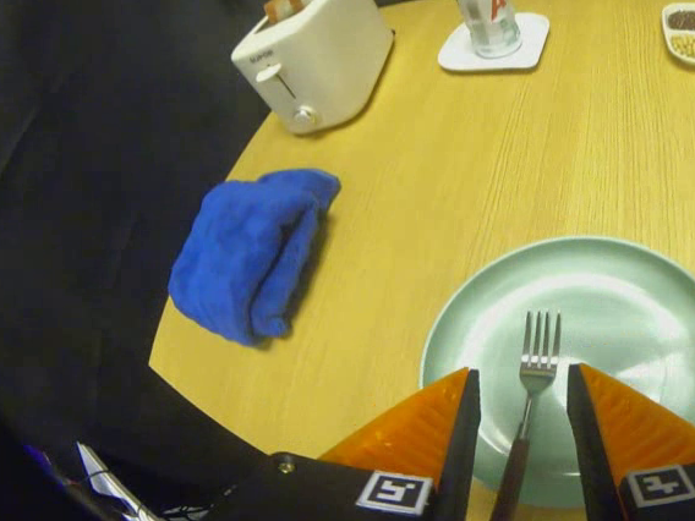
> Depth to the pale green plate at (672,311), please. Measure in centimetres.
18.4 centimetres
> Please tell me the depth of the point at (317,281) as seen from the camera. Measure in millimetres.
371 millimetres
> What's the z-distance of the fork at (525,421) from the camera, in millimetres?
219 millimetres
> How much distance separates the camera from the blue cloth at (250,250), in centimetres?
32.5 centimetres
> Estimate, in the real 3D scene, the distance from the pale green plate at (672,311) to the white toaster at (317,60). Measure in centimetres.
39.9 centimetres
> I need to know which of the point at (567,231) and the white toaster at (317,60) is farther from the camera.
The white toaster at (317,60)
